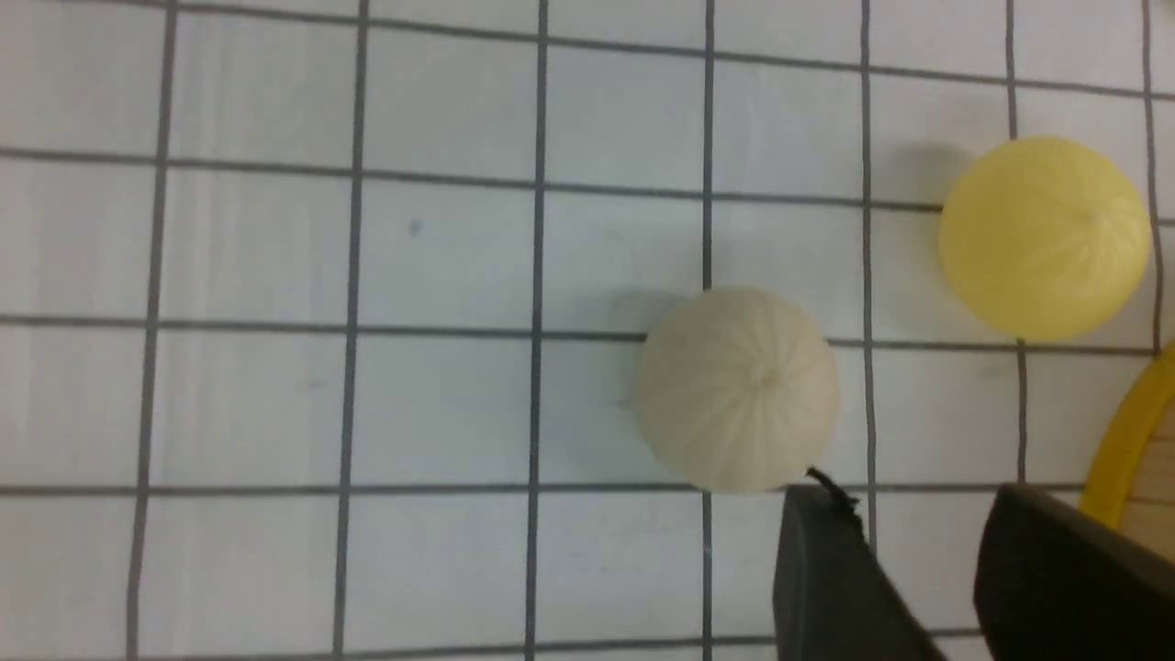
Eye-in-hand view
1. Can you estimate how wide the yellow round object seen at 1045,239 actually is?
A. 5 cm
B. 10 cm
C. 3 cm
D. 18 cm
A
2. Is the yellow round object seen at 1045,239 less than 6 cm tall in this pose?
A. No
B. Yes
B
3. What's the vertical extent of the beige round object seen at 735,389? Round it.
3 cm.
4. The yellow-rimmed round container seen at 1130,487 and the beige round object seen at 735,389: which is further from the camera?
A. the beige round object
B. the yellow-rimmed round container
B
